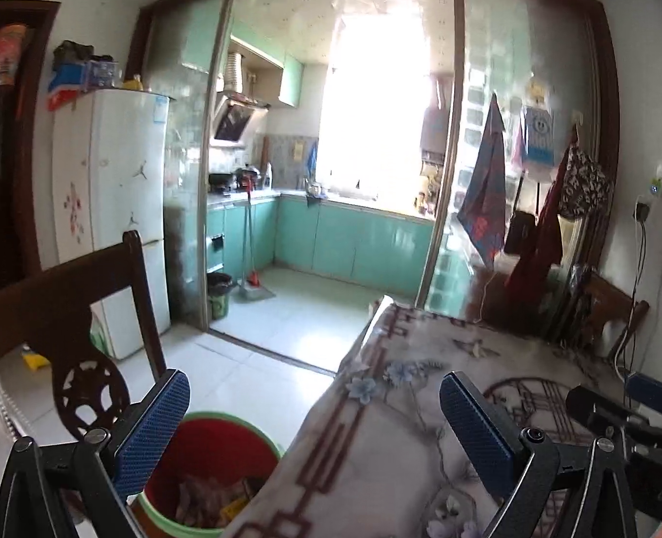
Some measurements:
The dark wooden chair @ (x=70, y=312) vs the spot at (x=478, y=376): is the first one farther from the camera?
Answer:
nope
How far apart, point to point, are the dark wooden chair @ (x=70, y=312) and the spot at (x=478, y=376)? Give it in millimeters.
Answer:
760
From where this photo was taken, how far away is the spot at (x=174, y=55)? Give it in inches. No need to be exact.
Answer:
53
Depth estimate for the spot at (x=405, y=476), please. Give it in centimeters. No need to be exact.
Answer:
31
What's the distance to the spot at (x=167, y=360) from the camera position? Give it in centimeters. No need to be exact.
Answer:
145
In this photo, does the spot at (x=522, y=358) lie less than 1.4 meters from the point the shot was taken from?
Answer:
yep
